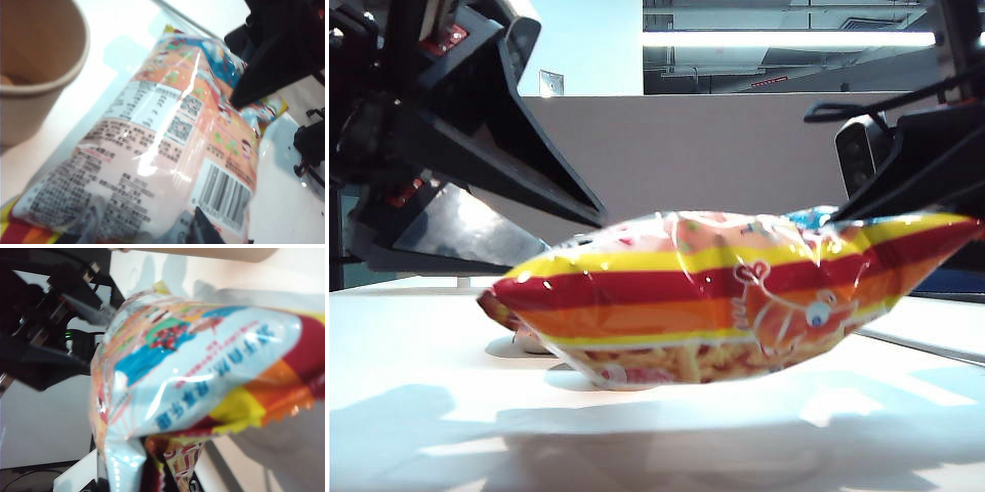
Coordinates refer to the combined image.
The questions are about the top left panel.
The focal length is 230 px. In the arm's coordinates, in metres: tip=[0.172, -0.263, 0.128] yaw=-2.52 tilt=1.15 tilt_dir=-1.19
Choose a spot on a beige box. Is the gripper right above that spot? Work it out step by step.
Beige box: pixel (35, 61)
Spot straight below the gripper: (144, 215)
Error right in the picture ≈ -0.069 m
Error up in the picture ≈ 0.103 m
Picture right, in the arm's axes = (cos(yaw), sin(yaw)) = (cos(-2.52), sin(-2.52)) = (-0.813, -0.582)
Picture up, in the arm's axes = (-sin(yaw), cos(yaw)) = (0.582, -0.813)
Move = error right × picture right + error up × picture up = -0.069 × (-0.813, -0.582) + 0.103 × (0.582, -0.813) = (0.116, -0.044) m
Goal = tip + move = (0.172, -0.263) + (0.116, -0.044) = (0.288, -0.307) m
Distance to move = √(0.116² + (-0.044)²) = 0.124 m
Lined up (within 0.02 m)? 0.124 ≥ 0.02, so no
